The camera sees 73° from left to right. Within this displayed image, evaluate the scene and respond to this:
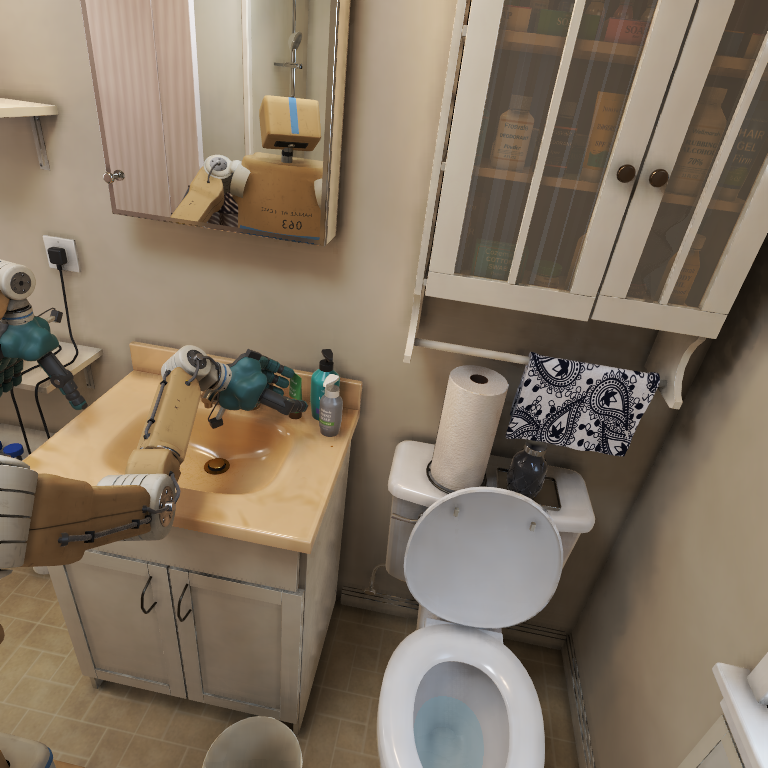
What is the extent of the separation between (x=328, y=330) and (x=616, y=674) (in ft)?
3.824

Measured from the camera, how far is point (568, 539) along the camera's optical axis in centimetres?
124.1

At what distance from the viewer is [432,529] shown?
1.187m

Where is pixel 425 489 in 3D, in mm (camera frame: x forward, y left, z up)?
(1231, -99, -253)

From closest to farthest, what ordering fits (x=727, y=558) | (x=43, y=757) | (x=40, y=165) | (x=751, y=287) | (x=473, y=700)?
(x=43, y=757) < (x=727, y=558) < (x=751, y=287) < (x=40, y=165) < (x=473, y=700)

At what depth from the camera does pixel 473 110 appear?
0.845 m

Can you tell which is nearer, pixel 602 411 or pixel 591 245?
pixel 591 245

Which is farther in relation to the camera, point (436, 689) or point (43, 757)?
point (436, 689)

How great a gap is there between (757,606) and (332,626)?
4.101 feet

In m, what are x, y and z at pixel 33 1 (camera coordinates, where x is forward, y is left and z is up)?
(1.037, 0.707, 0.771)

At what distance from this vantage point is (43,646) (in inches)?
61.55

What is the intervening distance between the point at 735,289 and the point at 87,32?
127.8cm

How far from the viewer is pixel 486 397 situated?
1093mm

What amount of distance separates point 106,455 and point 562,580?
4.381 feet

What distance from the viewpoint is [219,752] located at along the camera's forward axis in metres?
1.191

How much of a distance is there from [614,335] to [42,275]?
1447mm

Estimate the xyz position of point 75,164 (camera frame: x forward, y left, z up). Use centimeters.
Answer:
(118.8, 71.3, 50.7)

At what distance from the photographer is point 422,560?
4.033 ft

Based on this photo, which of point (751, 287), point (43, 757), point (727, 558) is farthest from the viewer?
point (751, 287)

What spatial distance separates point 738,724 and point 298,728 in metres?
1.081

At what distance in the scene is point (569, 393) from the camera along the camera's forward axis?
3.678 ft

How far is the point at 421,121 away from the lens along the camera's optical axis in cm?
103.6
